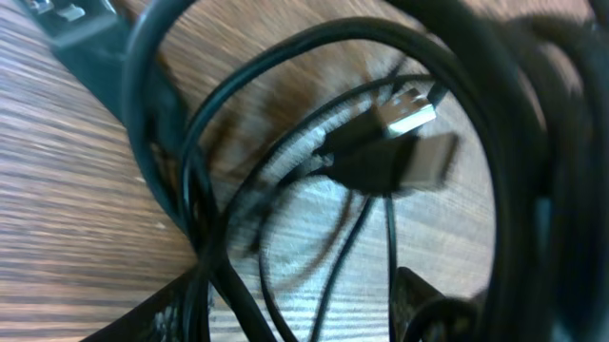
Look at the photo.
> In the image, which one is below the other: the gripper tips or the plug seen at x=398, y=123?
The gripper tips appear below the plug seen at x=398, y=123 in the image.
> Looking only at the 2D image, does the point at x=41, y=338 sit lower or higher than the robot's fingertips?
The point at x=41, y=338 is lower in the 2D image.
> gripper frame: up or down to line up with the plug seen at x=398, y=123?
Move the gripper up.
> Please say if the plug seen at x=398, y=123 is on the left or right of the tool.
Right, that's it.
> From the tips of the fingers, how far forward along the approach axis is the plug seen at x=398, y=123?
26 millimeters from the fingertips.
